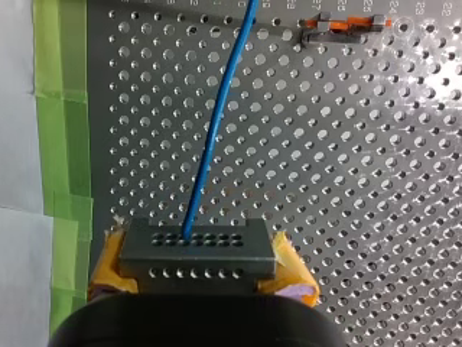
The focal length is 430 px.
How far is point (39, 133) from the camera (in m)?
0.420
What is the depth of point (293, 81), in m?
0.372
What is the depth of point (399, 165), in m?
0.380
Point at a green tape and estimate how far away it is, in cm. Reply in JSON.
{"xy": [59, 15], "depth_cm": 38.5}
